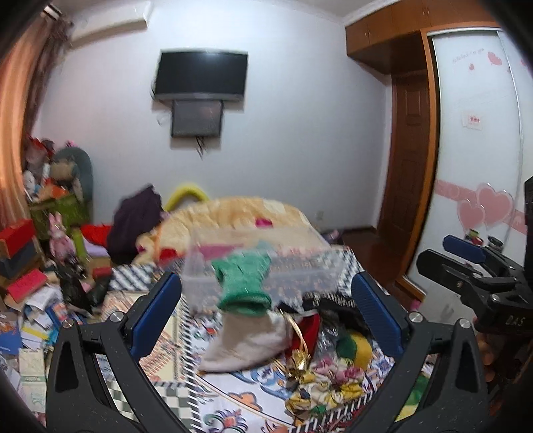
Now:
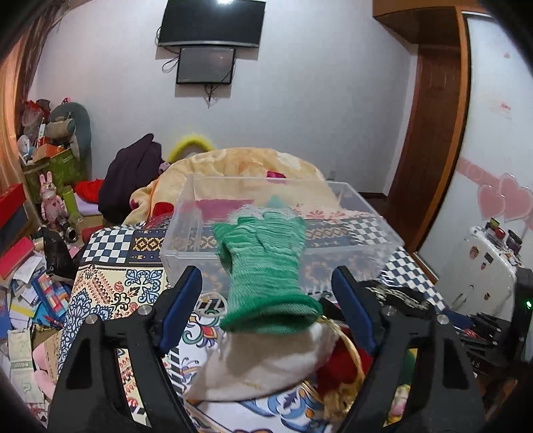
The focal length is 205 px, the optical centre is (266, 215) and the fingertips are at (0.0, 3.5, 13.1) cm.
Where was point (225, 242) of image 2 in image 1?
[220, 268]
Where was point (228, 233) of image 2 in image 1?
[221, 264]
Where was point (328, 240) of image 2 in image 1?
[300, 271]
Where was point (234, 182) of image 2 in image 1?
[227, 230]
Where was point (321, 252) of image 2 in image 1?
[291, 278]
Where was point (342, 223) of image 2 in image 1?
[312, 257]
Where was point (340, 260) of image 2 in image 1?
[307, 283]
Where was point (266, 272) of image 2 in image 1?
[242, 282]
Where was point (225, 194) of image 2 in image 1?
[219, 240]
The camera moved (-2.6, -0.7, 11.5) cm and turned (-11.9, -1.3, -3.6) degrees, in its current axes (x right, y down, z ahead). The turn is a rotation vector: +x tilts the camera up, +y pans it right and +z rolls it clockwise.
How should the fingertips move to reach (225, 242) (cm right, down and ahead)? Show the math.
In image 1: (220, 268)
Lens distortion: too large to triangulate
Depth by eye ≈ 13.6 cm
Right of the camera = (x - centre x) × depth / focal length = (225 - 266) × 13.6 / 205 = -2.7 cm
Down from the camera = (y - centre y) × depth / focal length = (242 - 215) × 13.6 / 205 = 1.8 cm
Offset = (right, down, depth) - fingertips = (-2.7, 1.8, 13.6) - (0.0, 3.5, 13.1) = (-2.7, -1.7, 0.5) cm
Is that point where the fingertips would close? maybe
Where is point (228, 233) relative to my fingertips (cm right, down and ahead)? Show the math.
In image 1: (221, 264)
Lens distortion: too large to triangulate
Depth by eye ≈ 14.4 cm
Right of the camera = (x - centre x) × depth / focal length = (228 - 266) × 14.4 / 205 = -2.7 cm
Down from the camera = (y - centre y) × depth / focal length = (233 - 215) × 14.4 / 205 = 1.3 cm
Offset = (right, down, depth) - fingertips = (-2.7, 1.3, 14.4) - (0.0, 3.5, 13.1) = (-2.7, -2.2, 1.3) cm
Is that point where the fingertips would close? no
